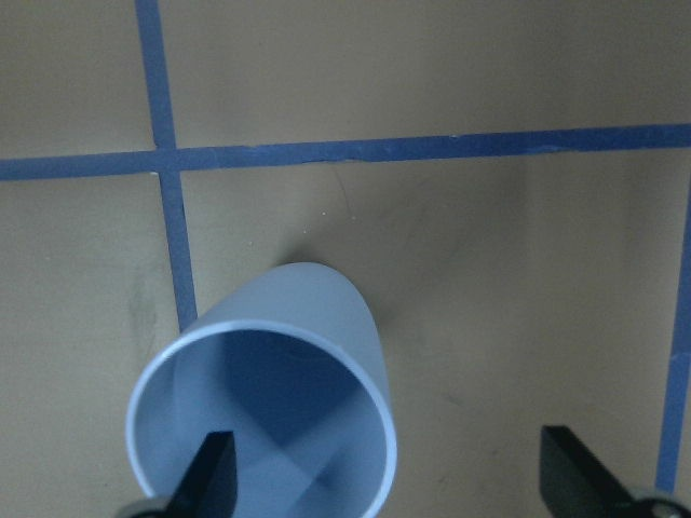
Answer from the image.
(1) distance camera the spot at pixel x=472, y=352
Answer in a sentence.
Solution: From the viewpoint of this photo, the spot at pixel x=472, y=352 is 243 mm away.
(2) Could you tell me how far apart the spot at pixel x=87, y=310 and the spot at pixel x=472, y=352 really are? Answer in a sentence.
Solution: The Euclidean distance from the spot at pixel x=87, y=310 to the spot at pixel x=472, y=352 measures 192 mm.
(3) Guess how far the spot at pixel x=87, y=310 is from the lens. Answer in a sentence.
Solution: Measured from the camera, the spot at pixel x=87, y=310 is 249 mm away.
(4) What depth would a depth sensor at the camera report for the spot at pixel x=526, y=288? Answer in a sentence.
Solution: The camera sees the spot at pixel x=526, y=288 at a depth of 233 mm.
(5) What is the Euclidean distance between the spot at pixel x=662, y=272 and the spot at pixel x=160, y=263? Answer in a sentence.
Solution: A straight line from the spot at pixel x=662, y=272 to the spot at pixel x=160, y=263 would be 235 mm long.
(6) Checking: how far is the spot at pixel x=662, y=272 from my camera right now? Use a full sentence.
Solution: The camera's distance to the spot at pixel x=662, y=272 comes out to 228 mm.
